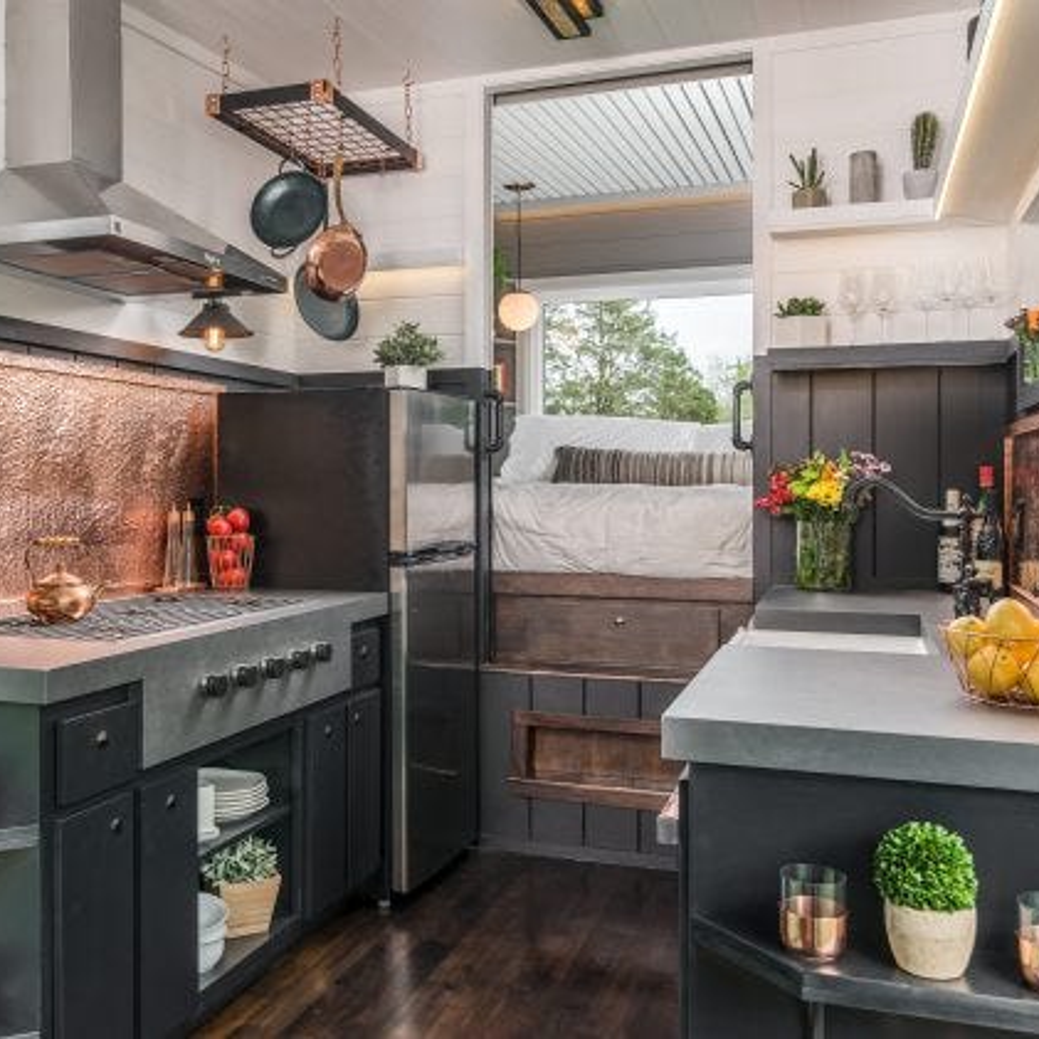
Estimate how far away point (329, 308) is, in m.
4.602
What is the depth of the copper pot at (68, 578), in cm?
296.1
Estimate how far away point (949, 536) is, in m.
3.691
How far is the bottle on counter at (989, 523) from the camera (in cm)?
330.1
